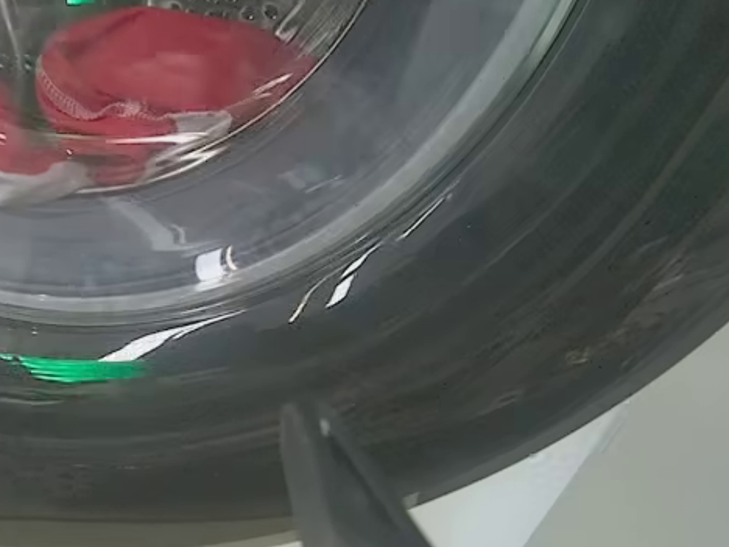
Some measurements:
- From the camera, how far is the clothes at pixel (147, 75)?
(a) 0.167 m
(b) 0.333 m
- b
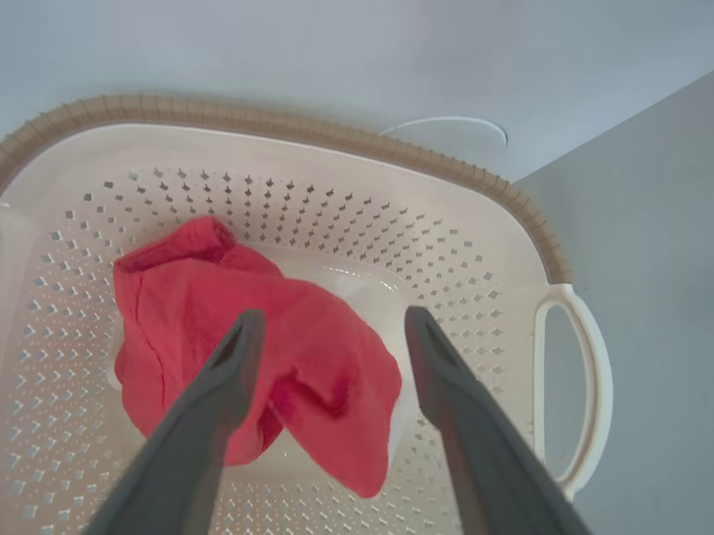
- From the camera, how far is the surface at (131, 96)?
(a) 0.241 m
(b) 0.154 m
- b
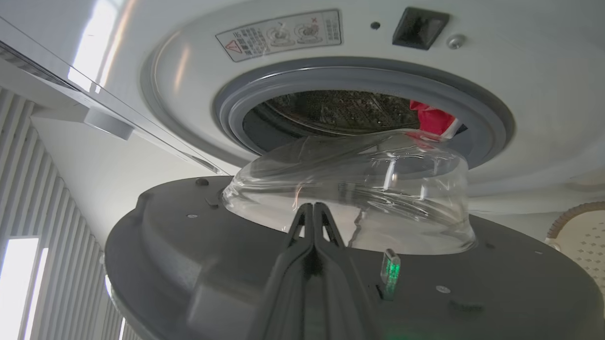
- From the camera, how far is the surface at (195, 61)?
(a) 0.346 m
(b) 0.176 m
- b
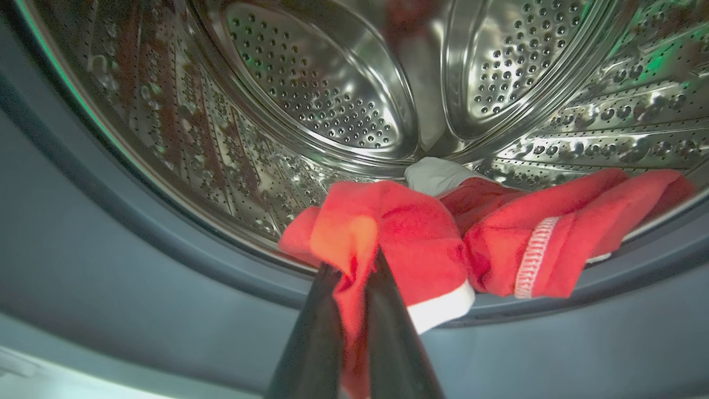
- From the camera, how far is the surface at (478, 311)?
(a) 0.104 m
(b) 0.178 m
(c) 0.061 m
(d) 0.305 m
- b
